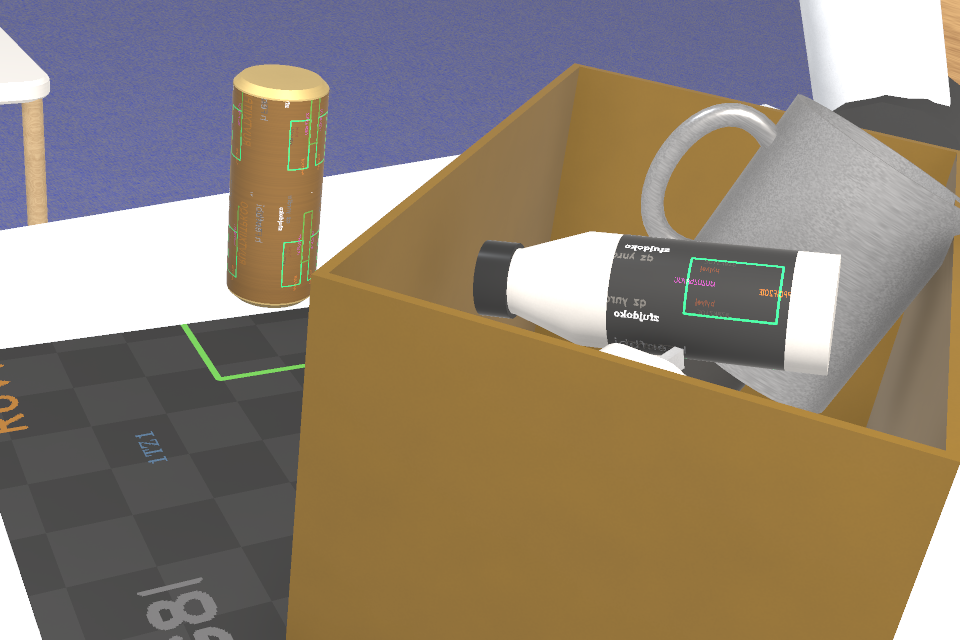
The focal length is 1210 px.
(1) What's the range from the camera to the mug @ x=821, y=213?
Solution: approx. 48.0 cm
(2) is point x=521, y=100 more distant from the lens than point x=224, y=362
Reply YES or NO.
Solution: YES
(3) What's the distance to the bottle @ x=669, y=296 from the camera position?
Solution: approx. 43.9 cm
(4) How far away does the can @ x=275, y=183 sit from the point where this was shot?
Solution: approx. 67.7 cm
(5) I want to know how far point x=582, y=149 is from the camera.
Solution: approx. 65.3 cm
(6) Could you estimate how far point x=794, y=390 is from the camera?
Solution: approx. 50.6 cm
